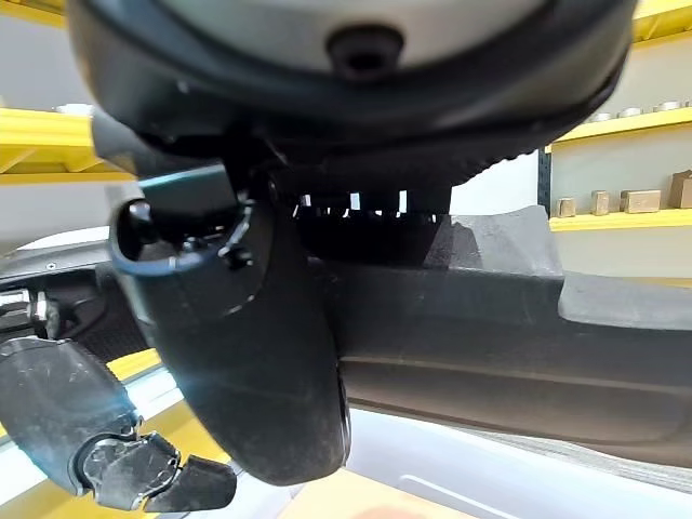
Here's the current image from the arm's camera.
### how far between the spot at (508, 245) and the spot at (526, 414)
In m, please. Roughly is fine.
~0.05 metres

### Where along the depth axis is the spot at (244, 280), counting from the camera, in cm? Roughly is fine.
Maybe 7 centimetres.

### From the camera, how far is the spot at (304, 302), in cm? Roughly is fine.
8 centimetres, roughly.

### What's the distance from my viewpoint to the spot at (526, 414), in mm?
The depth is 96 millimetres.

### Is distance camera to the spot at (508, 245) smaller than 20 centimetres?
Yes

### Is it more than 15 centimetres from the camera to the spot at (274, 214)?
No

